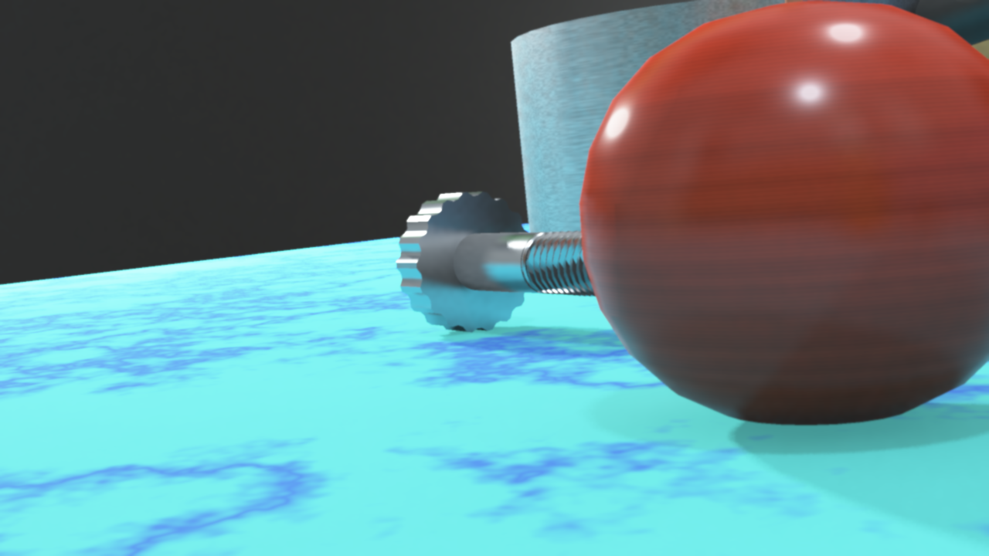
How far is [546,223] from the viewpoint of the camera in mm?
455

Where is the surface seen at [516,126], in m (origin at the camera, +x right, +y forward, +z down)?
(0.057, 3.189, -0.396)

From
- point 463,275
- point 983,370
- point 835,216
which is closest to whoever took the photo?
point 835,216

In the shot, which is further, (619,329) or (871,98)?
(619,329)

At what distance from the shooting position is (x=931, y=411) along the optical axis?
186 mm

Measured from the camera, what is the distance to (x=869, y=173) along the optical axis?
5.94 inches

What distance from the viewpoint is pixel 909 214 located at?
5.95 inches

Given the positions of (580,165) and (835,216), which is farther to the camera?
(580,165)

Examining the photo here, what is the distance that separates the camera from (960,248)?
0.153m

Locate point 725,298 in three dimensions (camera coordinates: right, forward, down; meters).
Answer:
(0.030, 0.158, 0.003)

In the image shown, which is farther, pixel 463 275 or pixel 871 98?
pixel 463 275

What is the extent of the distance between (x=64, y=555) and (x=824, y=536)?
85mm

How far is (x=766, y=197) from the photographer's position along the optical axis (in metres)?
0.153

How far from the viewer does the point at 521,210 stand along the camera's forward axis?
3205 mm

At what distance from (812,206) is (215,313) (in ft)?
1.099

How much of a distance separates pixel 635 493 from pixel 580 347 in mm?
137

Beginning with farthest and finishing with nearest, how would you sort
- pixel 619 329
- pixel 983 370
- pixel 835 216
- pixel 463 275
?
pixel 463 275 > pixel 983 370 > pixel 619 329 > pixel 835 216

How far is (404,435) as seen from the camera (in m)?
0.197

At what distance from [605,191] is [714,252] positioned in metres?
0.022

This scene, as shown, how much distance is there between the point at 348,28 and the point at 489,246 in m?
3.097

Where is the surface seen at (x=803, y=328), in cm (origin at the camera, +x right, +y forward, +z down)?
(3.9, 15.6, 0.6)

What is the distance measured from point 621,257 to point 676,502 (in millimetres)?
38

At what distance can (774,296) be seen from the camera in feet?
0.509
